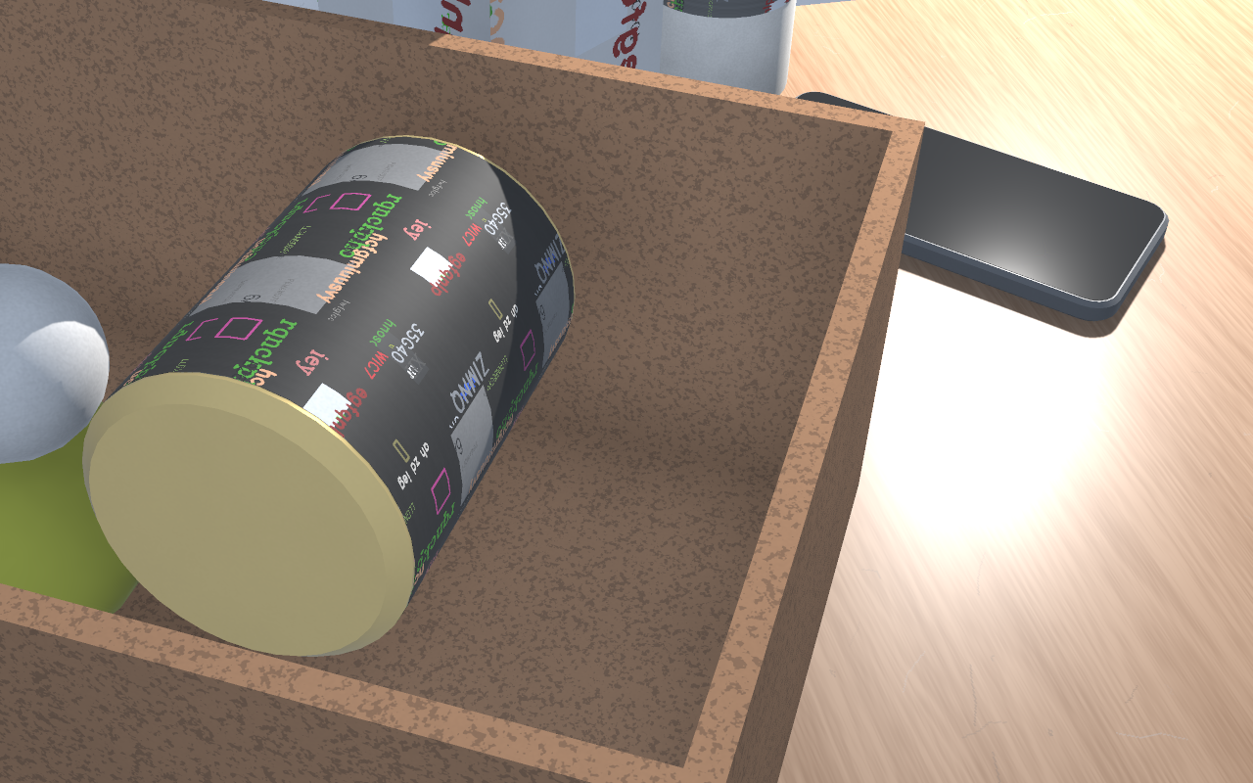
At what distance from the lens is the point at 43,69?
437mm

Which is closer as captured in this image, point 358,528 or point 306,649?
point 358,528

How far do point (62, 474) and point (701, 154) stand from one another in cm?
16.8

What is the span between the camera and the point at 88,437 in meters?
0.323

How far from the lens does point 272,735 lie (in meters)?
0.252

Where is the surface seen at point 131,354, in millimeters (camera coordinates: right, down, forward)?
(-150, -11, 482)

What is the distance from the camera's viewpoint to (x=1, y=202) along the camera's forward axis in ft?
1.559

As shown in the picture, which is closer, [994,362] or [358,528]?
[358,528]

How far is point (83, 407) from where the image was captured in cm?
33.7

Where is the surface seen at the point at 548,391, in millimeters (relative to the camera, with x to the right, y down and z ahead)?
(-22, 0, 459)

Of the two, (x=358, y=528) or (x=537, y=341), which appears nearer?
(x=358, y=528)

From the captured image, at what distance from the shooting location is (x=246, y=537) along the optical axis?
0.322 m

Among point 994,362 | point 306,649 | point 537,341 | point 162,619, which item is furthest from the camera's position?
point 994,362

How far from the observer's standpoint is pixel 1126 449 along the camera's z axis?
0.470m

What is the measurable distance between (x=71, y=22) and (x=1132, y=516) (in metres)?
0.320

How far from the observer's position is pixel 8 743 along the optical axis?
0.279m

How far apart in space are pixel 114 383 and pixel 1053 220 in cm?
31.0

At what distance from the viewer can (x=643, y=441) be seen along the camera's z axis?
1.511ft

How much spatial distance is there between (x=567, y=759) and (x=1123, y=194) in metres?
0.387

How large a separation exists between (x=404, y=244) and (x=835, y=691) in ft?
0.512

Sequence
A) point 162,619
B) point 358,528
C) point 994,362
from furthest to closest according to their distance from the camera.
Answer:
1. point 994,362
2. point 162,619
3. point 358,528

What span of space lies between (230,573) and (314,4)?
0.727 m

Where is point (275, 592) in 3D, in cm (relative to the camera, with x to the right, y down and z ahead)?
(-7.2, 4.2, 33.0)
